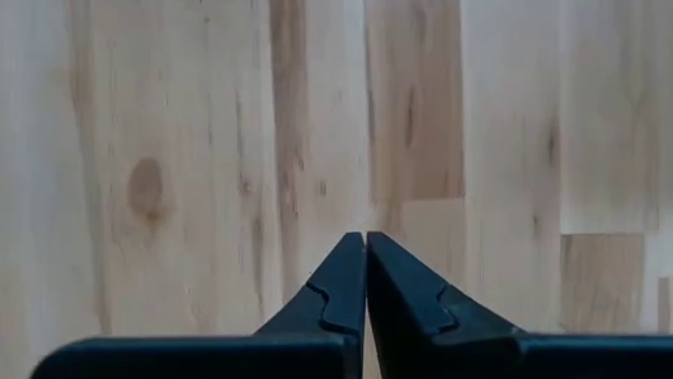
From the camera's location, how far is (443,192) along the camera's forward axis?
7.66 inches

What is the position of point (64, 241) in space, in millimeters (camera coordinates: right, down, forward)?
(-137, 26, 204)

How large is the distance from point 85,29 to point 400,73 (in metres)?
0.153

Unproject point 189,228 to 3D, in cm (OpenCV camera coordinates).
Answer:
(-7.2, 1.9, 20.1)

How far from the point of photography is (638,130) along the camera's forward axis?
0.189m

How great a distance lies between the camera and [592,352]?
3.6cm

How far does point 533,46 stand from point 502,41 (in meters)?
0.015

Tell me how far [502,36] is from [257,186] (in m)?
0.133

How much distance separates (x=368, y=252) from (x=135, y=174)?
15.2cm

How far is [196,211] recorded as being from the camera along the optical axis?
0.200 meters

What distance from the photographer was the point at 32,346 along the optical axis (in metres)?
0.209

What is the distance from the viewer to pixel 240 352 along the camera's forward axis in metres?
0.035

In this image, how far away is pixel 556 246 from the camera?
19.5 cm

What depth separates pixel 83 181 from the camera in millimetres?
201

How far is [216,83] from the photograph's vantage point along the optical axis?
194 millimetres

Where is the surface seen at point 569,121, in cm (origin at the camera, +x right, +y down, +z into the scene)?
(10.7, -3.1, 18.9)

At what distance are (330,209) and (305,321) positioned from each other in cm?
13.5

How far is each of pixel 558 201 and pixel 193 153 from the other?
0.173 m
